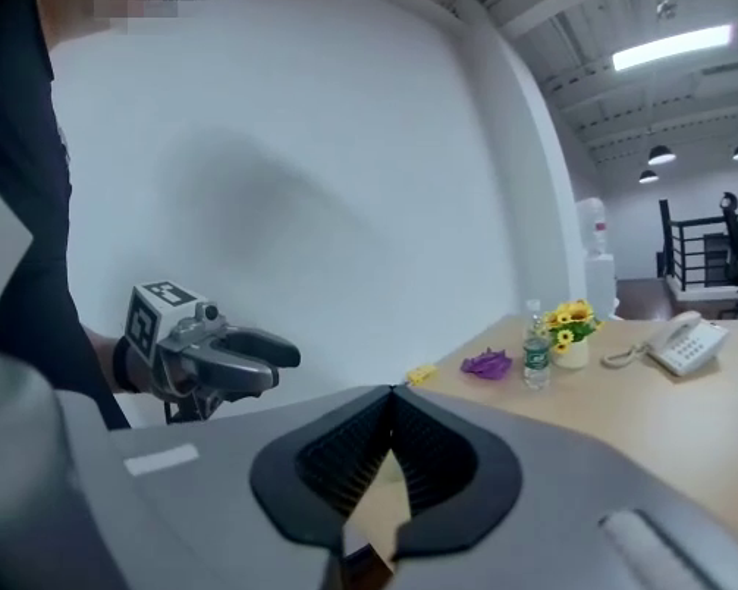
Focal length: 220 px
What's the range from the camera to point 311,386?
~56 centimetres
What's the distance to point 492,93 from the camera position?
~89 centimetres
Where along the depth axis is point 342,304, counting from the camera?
~60 centimetres
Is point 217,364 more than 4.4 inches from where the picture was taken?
yes
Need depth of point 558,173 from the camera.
~91 centimetres
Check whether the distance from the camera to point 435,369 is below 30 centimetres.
no
